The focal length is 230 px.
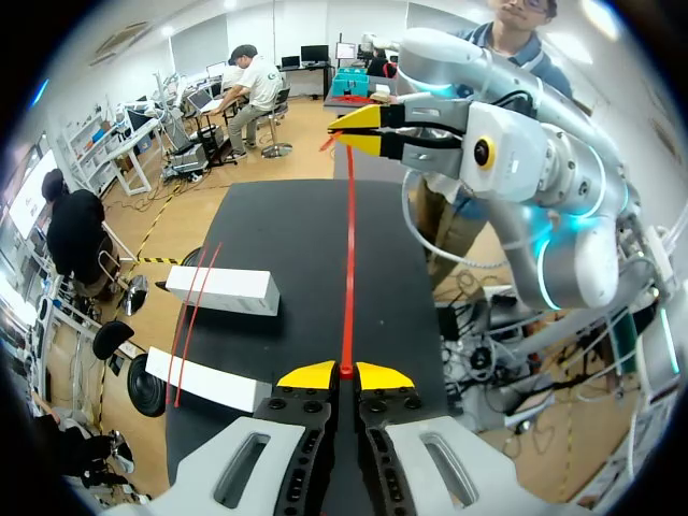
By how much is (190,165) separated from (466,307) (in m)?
2.940

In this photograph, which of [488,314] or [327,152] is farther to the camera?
[327,152]

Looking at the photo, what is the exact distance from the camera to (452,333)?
3.815 ft

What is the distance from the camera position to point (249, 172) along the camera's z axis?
2117 millimetres

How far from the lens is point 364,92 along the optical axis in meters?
1.391

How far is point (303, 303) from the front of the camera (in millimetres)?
544

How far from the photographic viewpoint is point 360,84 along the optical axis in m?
1.341

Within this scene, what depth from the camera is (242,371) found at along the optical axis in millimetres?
437

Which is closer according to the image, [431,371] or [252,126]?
[431,371]

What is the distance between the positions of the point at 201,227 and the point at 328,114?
272.7 centimetres

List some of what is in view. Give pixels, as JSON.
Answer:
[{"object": "thin red tape", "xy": [349, 247]}]

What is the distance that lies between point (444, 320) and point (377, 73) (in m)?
3.683

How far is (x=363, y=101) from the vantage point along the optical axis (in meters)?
1.400

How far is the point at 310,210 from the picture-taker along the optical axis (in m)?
0.720

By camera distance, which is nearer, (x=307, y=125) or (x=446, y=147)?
(x=446, y=147)

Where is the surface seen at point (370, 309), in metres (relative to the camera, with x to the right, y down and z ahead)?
(0.052, 0.106, 0.547)

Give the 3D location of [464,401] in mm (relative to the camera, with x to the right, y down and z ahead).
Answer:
(613, 719, 934)

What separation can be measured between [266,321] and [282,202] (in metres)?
0.418
